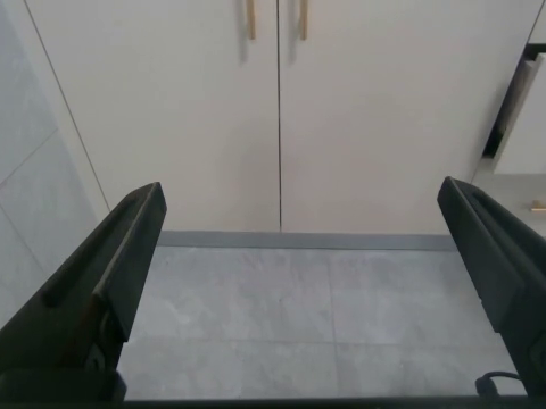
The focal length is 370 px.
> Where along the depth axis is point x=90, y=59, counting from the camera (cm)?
Its depth is about 66.1 cm.
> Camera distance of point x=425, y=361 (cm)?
I'd estimate 76.8 cm.
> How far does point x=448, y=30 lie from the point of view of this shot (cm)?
59.8 cm.
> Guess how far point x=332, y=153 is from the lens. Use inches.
About 30.4 in.
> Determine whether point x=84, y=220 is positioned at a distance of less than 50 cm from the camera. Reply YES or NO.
NO
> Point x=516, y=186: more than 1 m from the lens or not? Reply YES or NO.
NO
